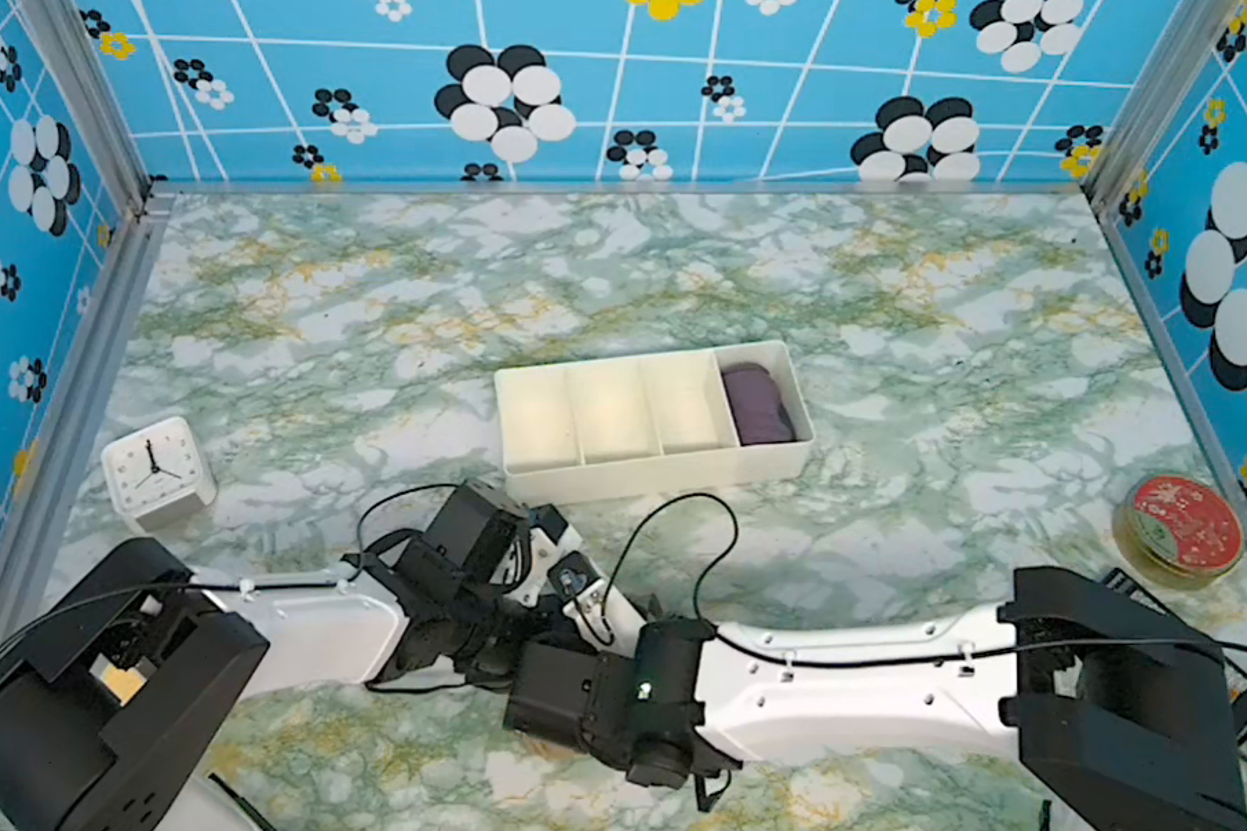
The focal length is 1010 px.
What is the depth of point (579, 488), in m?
0.93
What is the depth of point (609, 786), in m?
0.81
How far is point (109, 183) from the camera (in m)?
1.22
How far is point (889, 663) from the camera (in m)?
0.51
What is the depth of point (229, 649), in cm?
46.9
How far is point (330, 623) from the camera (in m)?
0.58
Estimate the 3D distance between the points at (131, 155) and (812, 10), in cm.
80.7
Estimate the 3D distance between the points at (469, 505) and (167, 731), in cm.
30.9
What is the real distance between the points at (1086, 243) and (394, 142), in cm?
81.8
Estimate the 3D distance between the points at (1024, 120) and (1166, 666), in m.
0.86
